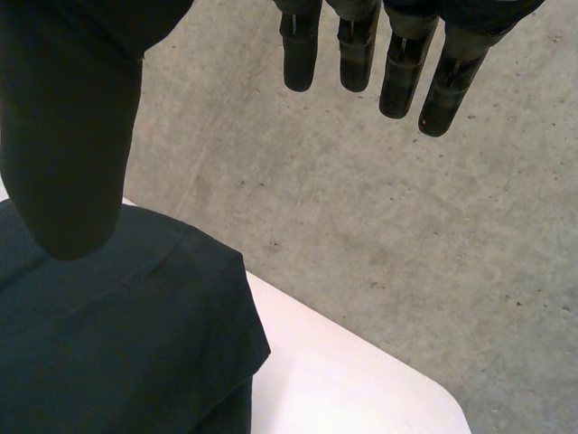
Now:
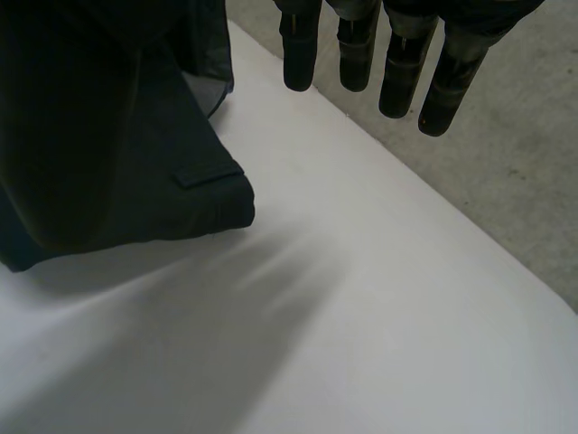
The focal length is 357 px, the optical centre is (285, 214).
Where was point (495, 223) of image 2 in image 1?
[372, 330]
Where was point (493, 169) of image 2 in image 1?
[357, 284]
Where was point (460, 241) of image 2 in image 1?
[342, 372]
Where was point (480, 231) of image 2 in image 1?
[361, 343]
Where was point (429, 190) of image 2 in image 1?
[308, 313]
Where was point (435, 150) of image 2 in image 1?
[305, 274]
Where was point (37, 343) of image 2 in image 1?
out of view
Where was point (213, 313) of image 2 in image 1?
out of view
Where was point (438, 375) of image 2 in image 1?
out of view
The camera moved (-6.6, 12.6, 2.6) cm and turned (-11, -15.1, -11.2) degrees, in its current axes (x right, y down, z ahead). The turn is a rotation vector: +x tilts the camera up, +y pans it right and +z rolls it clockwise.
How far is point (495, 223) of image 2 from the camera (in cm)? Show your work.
Match in image 1: (372, 330)
Lens distortion: small
With the camera's turn undone = (372, 330) rotated by (11, 15.1, 11.2) degrees = (454, 290)
Shift in y = 290 - 223 = 67 px
Pixels from centre = 290 - 214 = 76 px
Depth = (focal length * move down - pixels from centre * move ahead) / shift = (357 * 12.6 - 76 * 2.6) / 67 = (4498.2 - 197.6) / 67 = 4300.6 / 67 = 64.2 cm
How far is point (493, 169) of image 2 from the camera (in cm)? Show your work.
Match in image 1: (357, 284)
Lens distortion: small
With the camera's turn undone = (357, 284) rotated by (11, 15.1, 11.2) degrees = (450, 241)
Shift in y = 241 - 169 = 72 px
Pixels from centre = 241 - 214 = 27 px
Depth = (focal length * move down - pixels from centre * move ahead) / shift = (357 * 12.6 - 27 * 2.6) / 72 = (4498.2 - 70.2) / 72 = 4428 / 72 = 61.5 cm
